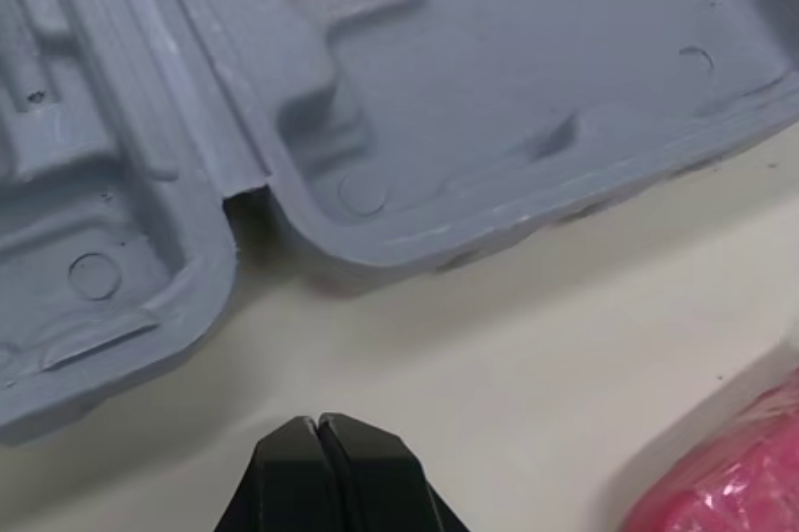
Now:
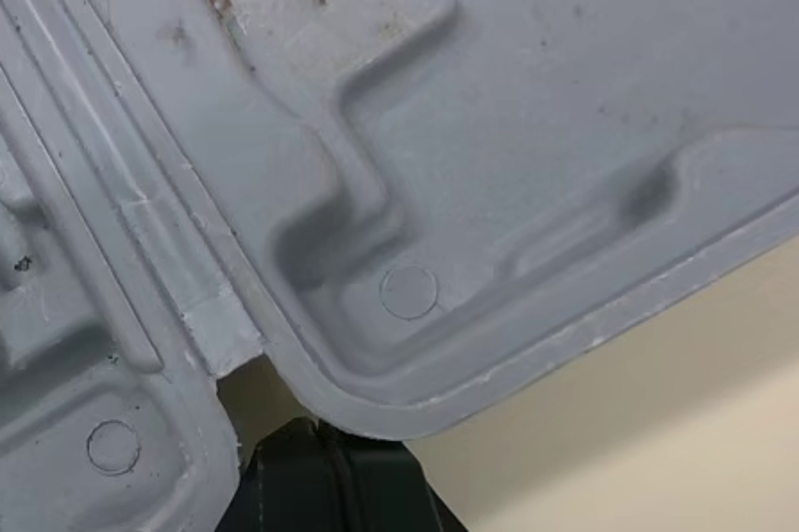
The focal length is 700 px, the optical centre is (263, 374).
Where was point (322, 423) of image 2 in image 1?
on the gripper
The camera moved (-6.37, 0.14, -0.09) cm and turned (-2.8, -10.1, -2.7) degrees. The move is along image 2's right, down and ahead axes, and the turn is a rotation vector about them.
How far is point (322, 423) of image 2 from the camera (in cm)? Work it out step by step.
In image 1: it moves with the camera, so can't triangulate
Depth ≈ 9.0 cm
